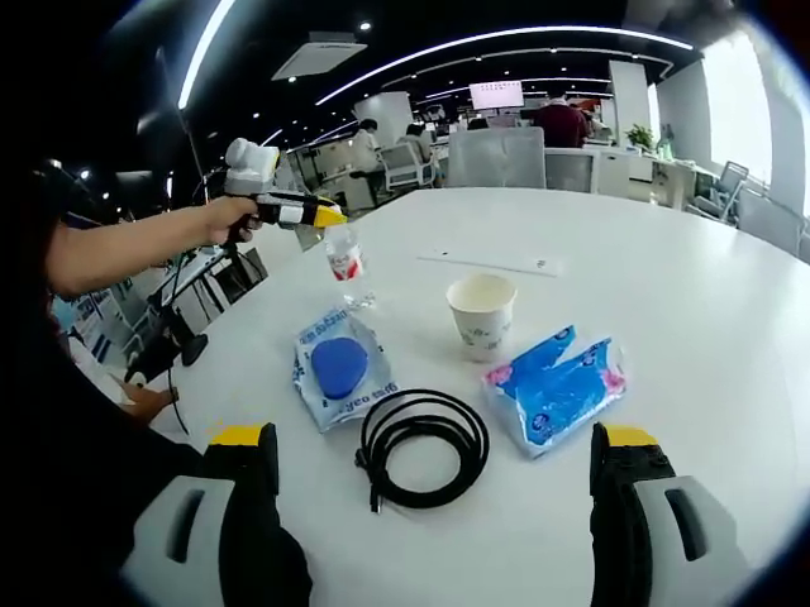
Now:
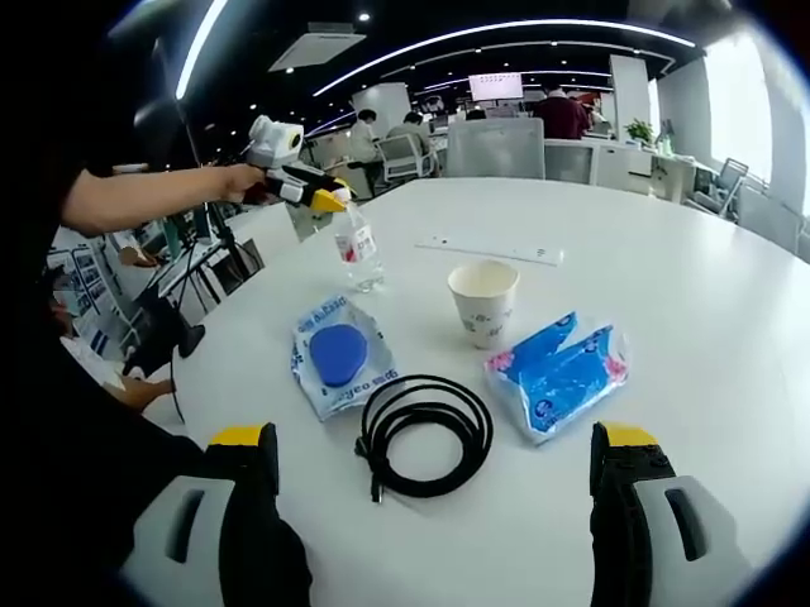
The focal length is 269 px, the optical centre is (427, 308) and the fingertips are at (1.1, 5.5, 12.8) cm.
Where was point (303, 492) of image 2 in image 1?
[303, 503]
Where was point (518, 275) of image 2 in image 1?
[515, 290]
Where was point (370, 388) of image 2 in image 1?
[369, 401]
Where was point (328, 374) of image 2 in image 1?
[329, 387]
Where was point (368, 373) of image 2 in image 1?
[368, 386]
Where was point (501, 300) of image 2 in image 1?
[499, 314]
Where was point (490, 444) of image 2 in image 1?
[486, 457]
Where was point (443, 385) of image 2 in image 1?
[441, 399]
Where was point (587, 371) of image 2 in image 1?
[585, 384]
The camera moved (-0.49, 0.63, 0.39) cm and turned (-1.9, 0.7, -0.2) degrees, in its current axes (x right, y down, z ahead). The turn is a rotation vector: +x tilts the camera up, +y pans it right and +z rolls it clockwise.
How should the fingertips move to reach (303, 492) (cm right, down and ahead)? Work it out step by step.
In image 1: (303, 503)
Lens distortion: too large to triangulate
Depth by eye ≈ 20.6 cm
Right of the camera ≈ -12.8 cm
Down from the camera ≈ 19.0 cm
From the fingertips = (right, down, depth) - fingertips = (-12.8, 19.0, 20.6) - (1.1, 5.5, 12.8) = (-13.9, 13.5, 7.8) cm
Between the fingers? no
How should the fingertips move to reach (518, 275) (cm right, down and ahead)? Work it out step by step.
In image 1: (515, 290)
Lens distortion: small
Corrected for the turn = (515, 290) rotated by (1.9, -0.7, 0.2) degrees = (512, 281)
Parallax in x = 512 - 518 = -6 px, too small to triangulate
Depth by eye ≈ 27.4 cm
Right of the camera ≈ 9.7 cm
Down from the camera ≈ -3.5 cm
From the fingertips = (right, down, depth) - fingertips = (9.7, -3.5, 27.4) - (1.1, 5.5, 12.8) = (8.6, -9.0, 14.6) cm
Between the fingers? no
